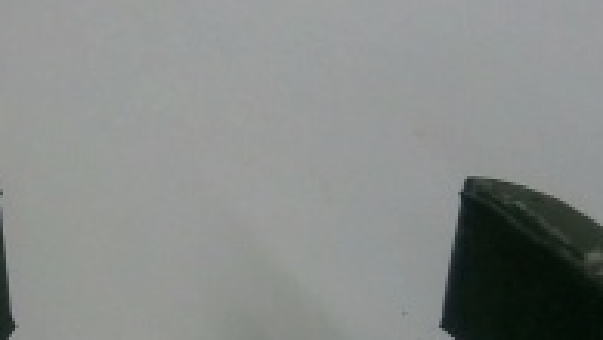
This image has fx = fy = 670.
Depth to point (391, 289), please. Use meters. It's 0.175 m away.
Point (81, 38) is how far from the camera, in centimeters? Approximately 24.8 cm.
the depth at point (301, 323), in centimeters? Maybe 16.9 cm.
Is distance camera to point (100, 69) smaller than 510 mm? yes
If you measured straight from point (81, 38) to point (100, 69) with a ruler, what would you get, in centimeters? roughly 2.1 cm
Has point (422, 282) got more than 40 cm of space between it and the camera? no
